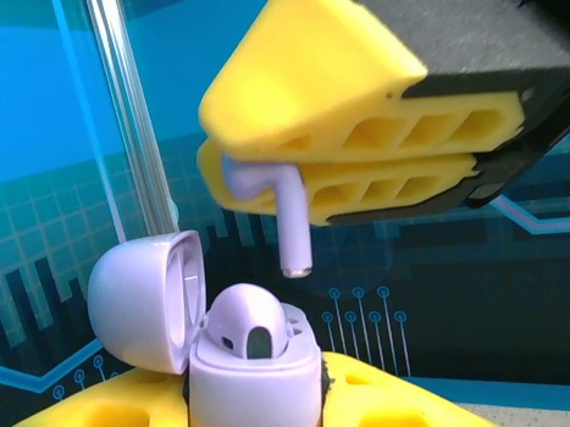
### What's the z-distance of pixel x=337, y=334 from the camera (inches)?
29.2 in

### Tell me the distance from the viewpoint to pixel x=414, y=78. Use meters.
0.080 m

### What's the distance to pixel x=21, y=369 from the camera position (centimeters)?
55.0 cm

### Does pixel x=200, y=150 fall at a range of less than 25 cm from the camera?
yes

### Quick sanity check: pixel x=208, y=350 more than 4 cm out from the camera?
yes

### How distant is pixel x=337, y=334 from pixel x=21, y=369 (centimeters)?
44.2 cm

